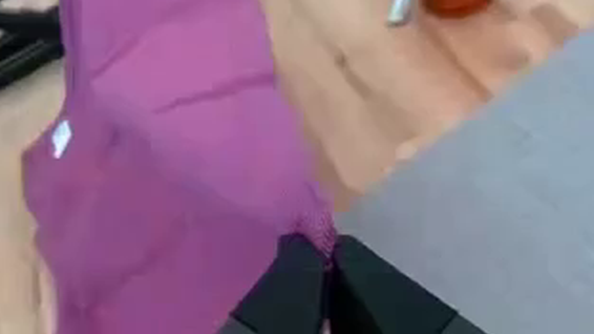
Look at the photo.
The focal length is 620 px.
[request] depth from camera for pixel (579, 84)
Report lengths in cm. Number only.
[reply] 46.3
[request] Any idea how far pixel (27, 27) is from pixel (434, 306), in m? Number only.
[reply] 0.678
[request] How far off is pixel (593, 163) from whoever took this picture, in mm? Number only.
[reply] 425
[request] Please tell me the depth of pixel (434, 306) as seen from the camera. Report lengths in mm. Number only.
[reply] 78
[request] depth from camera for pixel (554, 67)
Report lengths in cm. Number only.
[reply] 47.8
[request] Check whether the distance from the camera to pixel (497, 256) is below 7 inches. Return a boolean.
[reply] false
